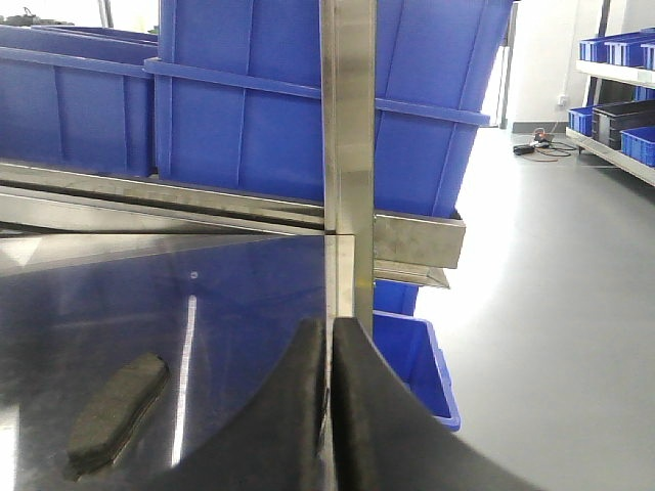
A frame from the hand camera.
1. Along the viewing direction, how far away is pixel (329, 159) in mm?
622 millimetres.
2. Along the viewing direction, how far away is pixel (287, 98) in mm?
686 millimetres.
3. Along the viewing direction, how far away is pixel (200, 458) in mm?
67 millimetres.
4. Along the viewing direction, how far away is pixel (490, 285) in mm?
2226 millimetres.
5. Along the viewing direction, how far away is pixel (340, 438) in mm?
90 millimetres.
